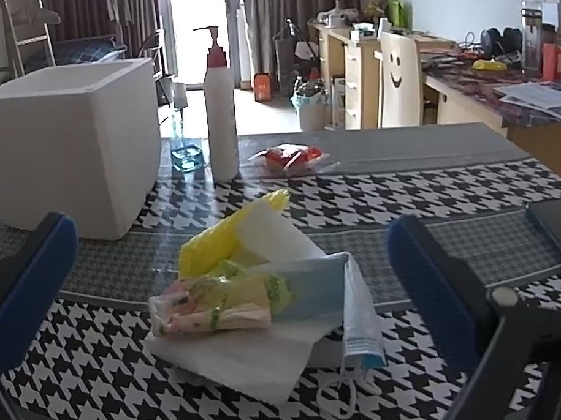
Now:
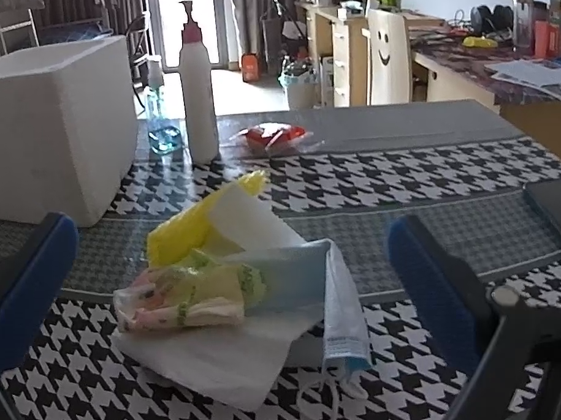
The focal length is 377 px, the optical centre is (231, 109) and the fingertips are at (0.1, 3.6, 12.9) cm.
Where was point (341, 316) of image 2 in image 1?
[358, 319]
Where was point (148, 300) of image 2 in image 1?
[182, 306]
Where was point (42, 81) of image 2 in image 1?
[78, 102]
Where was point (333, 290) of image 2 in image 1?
[351, 297]
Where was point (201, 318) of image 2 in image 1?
[233, 322]
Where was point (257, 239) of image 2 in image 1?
[281, 252]
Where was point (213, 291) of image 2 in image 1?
[243, 298]
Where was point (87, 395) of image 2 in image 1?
[120, 395]
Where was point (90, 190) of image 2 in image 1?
[119, 205]
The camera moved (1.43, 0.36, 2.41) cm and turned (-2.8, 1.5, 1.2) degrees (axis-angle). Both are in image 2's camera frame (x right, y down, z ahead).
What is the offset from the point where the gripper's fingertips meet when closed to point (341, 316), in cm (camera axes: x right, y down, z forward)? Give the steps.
Same point in image 1: (358, 319)
Lens distortion: too large to triangulate
Depth by eye ≈ 16.8 cm
Right of the camera ≈ 5.7 cm
Down from the camera ≈ 10.8 cm
From the fingertips = (right, down, depth) - fingertips = (5.7, 10.8, 16.8) - (0.1, 3.6, 12.9) = (5.6, 7.2, 3.9) cm
Between the fingers? no
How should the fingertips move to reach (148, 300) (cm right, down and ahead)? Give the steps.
Same point in image 1: (182, 306)
Lens distortion: too large to triangulate
Depth by eye ≈ 20.1 cm
Right of the camera ≈ -4.9 cm
Down from the camera ≈ 11.5 cm
From the fingertips = (right, down, depth) - fingertips = (-4.9, 11.5, 20.1) - (0.1, 3.6, 12.9) = (-5.0, 7.9, 7.2) cm
Between the fingers? no
